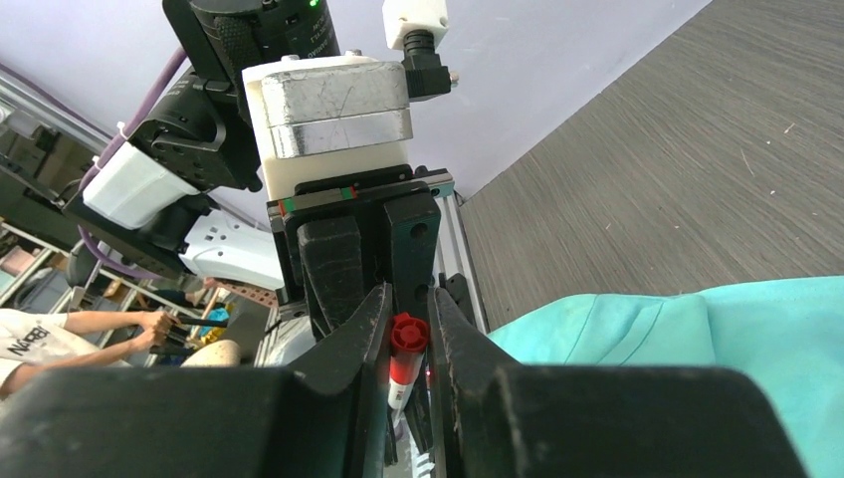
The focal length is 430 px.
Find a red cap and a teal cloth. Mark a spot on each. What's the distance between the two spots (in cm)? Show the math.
Red cap: pixel (408, 336), depth ≈ 12.2 cm
Teal cloth: pixel (760, 328), depth ≈ 29.2 cm
Gap in the image plane ≈ 24.0 cm
Depth gap = 29.2 − 12.2 = 17.0 cm
Total distance = √(gap in the image plane² + depth gap²) = √(24.0² + 17.0²) = 29.4 cm
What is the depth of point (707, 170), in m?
0.400
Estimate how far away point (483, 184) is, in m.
0.736
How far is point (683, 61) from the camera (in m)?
0.500
